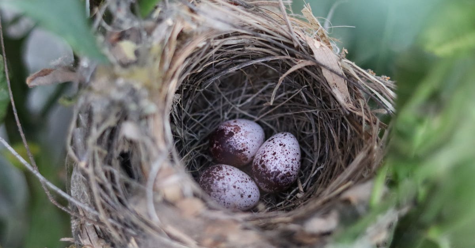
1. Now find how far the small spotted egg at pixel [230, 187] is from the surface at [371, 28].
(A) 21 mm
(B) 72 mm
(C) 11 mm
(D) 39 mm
B
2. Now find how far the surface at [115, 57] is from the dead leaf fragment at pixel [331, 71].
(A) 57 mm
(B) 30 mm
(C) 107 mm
A
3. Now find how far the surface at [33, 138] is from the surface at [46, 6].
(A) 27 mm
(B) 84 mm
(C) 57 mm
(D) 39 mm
C
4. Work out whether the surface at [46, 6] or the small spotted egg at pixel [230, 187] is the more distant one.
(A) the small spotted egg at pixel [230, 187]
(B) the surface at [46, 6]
A
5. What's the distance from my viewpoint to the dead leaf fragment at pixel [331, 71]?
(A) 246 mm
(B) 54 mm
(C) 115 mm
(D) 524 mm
C
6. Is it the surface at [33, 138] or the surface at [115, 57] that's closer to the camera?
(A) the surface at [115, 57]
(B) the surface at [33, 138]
A
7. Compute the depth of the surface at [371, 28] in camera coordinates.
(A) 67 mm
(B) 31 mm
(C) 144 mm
C
